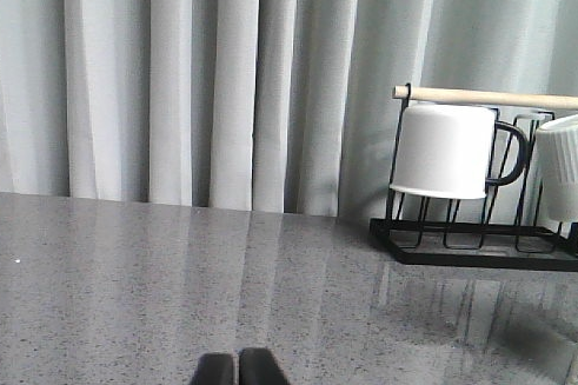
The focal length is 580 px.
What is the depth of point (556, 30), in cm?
71.3
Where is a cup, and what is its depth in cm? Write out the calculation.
Position in the image: (443, 156)
Edge pixels: (456, 197), (462, 106)
Apparent size = √((462 − 456)² + (197 − 106)²) = 91 px
Physical size ≈ 8.7 cm
Depth = focal length × physical size ÷ apparent size = 580 × 8.7 ÷ 91 = 55.5 cm
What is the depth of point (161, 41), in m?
0.719
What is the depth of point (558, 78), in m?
0.724
